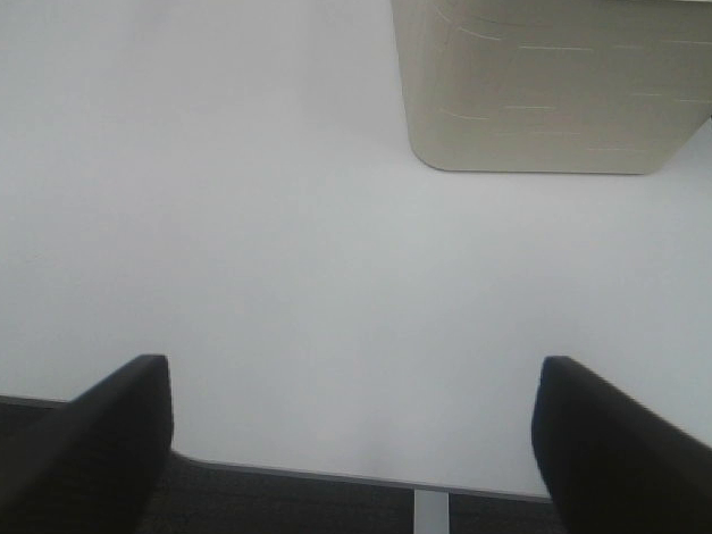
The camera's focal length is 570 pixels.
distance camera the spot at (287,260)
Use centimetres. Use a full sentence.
Along the camera's viewing axis, the spot at (287,260) is 40.5 centimetres out.
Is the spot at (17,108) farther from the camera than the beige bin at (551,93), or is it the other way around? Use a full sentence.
As for the spot at (17,108) and the beige bin at (551,93), the farther away is the spot at (17,108).
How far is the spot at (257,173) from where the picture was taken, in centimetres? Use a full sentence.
The distance between the lens and the spot at (257,173) is 44.3 centimetres.
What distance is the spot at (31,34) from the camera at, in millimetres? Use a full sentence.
The spot at (31,34) has a depth from the camera of 505 millimetres.
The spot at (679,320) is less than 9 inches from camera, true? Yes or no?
no
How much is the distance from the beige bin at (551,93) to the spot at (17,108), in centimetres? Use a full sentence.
Taking depth into account, the beige bin at (551,93) and the spot at (17,108) are 41.2 centimetres apart.
